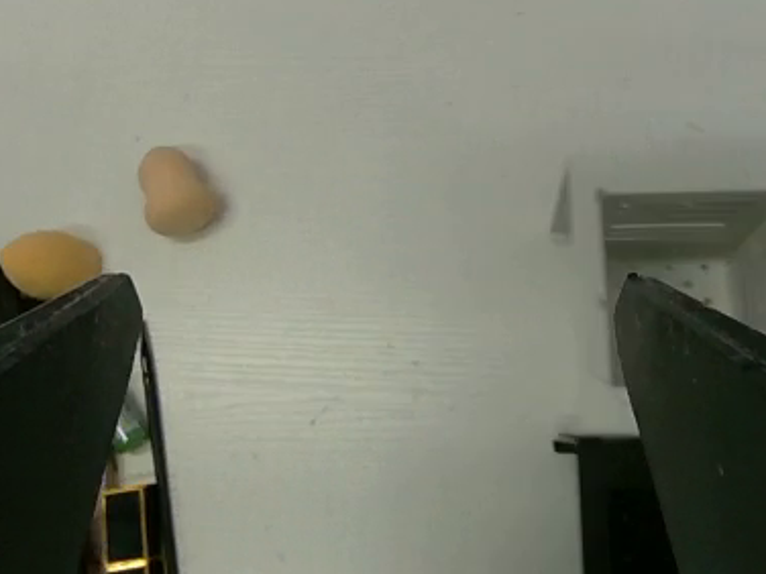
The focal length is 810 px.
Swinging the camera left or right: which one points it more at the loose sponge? Left
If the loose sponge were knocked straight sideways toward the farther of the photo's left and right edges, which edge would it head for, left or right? Right
